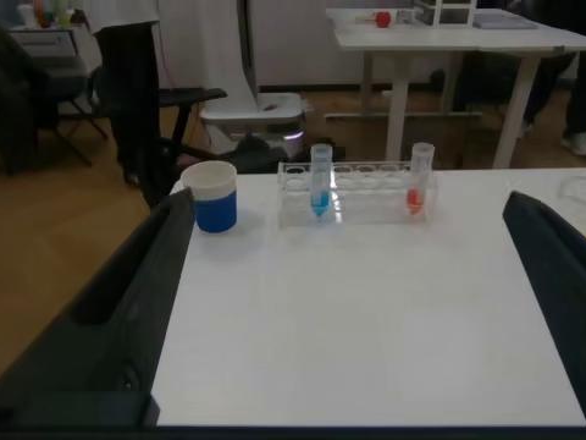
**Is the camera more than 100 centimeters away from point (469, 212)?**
no

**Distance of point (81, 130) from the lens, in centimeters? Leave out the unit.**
283.6

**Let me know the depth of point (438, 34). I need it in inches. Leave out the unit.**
70.2

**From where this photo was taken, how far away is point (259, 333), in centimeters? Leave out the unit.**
45.0

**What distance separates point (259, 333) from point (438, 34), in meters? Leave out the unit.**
1.809

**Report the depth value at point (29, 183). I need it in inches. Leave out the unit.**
87.9

